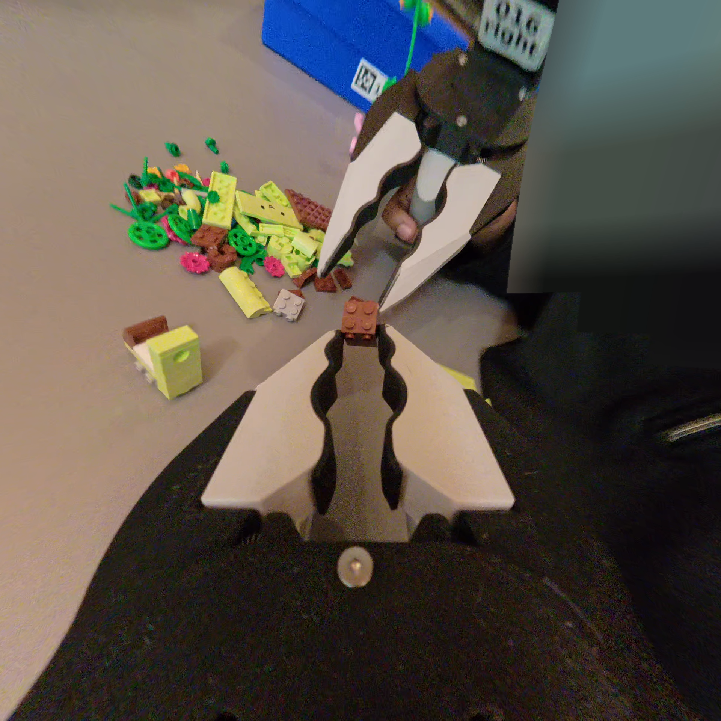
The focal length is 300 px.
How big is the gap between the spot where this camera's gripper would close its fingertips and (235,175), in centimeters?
18.2

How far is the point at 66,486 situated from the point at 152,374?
0.048 metres

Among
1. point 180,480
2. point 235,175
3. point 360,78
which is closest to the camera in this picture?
point 180,480

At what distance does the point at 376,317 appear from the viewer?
14.0cm

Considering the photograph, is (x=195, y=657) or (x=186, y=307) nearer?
(x=195, y=657)

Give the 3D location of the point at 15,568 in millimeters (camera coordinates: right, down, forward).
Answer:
(-110, 66, 96)

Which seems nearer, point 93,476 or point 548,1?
point 93,476

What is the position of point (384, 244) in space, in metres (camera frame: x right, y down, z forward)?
(0.023, -0.111, 0.290)

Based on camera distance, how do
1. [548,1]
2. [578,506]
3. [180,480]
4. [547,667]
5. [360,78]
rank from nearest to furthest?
[547,667], [180,480], [548,1], [578,506], [360,78]

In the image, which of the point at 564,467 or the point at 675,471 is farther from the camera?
the point at 564,467

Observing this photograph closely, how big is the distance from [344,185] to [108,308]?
0.439 ft

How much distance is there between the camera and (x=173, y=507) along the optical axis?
2.46 inches

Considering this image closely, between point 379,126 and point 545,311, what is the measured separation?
0.180 m

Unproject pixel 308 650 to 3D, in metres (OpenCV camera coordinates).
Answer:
(-0.007, 0.040, 0.041)

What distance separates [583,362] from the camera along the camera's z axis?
0.721ft

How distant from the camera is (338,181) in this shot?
30.5 centimetres

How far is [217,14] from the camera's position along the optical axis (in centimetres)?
35.0

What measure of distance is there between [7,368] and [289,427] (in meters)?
0.126

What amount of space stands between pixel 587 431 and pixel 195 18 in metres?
0.536

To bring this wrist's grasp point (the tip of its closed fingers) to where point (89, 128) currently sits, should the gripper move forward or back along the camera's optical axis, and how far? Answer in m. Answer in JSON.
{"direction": "forward", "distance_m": 0.038}

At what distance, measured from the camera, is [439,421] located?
8.4cm

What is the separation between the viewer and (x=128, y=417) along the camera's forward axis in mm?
130

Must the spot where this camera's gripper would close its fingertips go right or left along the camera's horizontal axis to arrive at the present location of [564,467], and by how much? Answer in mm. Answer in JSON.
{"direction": "right", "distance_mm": 130}

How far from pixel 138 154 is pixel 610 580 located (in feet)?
0.972

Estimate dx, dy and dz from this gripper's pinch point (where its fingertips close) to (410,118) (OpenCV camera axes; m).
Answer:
(0.028, -0.122, 0.017)

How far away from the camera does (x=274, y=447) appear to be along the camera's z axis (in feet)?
0.248

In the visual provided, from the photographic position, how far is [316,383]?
0.319 feet
